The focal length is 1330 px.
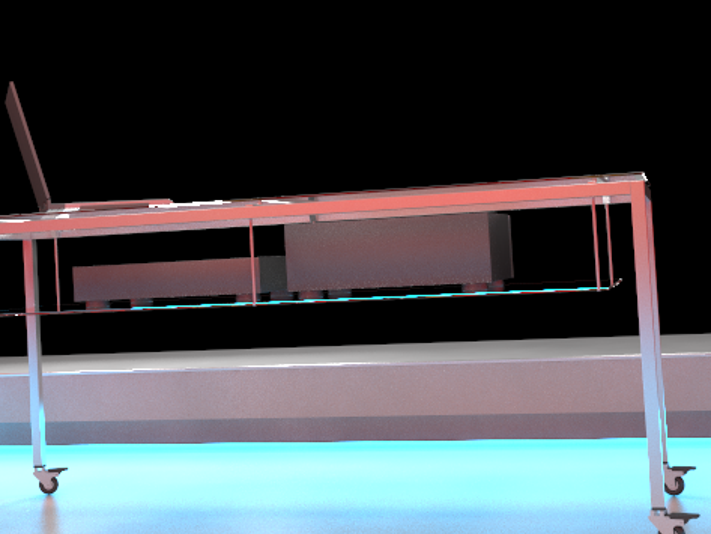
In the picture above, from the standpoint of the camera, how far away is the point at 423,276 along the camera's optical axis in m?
2.75

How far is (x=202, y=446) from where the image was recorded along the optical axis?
415 cm

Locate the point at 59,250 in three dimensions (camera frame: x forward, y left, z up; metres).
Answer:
(4.97, 1.12, 0.06)

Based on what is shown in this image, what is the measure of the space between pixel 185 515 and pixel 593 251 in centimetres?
199

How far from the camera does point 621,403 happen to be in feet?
12.2

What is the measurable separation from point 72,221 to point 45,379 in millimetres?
1477

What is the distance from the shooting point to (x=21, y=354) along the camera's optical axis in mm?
5019

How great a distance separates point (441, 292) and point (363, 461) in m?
1.09

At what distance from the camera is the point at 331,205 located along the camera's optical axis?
263 centimetres

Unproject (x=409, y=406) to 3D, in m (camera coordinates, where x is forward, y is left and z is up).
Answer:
(3.86, -0.15, -0.40)

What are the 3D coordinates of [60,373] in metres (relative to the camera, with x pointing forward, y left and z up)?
(4.11, 0.92, -0.33)

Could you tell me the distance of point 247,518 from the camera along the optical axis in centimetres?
296

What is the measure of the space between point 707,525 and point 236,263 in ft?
3.55

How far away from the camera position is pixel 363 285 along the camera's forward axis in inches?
109

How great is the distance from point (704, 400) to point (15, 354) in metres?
2.61

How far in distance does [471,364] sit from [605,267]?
903 mm

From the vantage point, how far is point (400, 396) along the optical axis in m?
3.86

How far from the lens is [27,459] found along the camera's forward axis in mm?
4029
